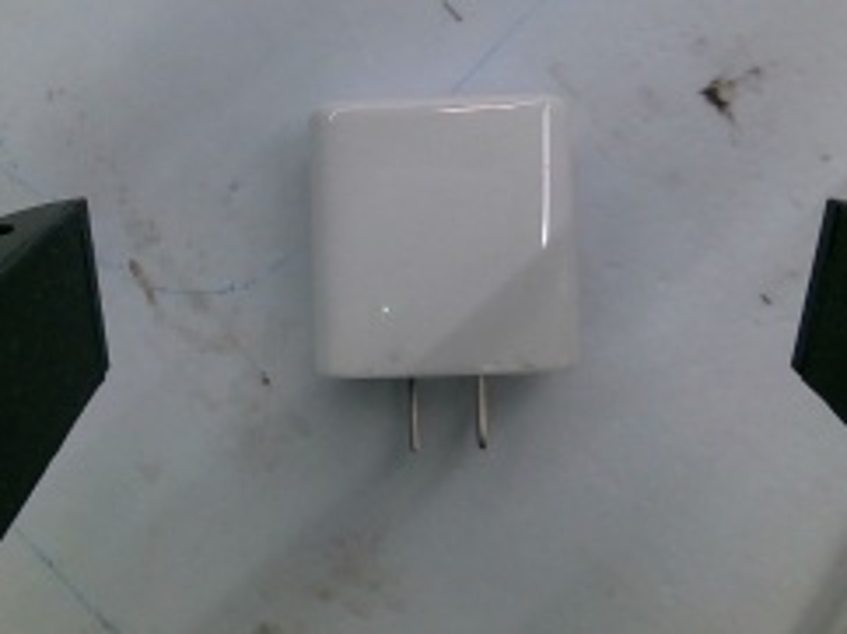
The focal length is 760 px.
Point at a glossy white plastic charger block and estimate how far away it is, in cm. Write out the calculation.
Location: (446, 243)
Endpoints: (438, 99), (448, 372)
Size in pixels = sqrt((448 - 438)^2 + (372 - 99)^2) = 273 px
True size: about 4.7 cm
Depth = focal length * true size / size in pixels = 760 * 4.7 / 273 = 13.1 cm
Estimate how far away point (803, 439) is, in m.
0.154
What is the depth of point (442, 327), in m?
0.130
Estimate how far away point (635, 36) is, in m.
0.159
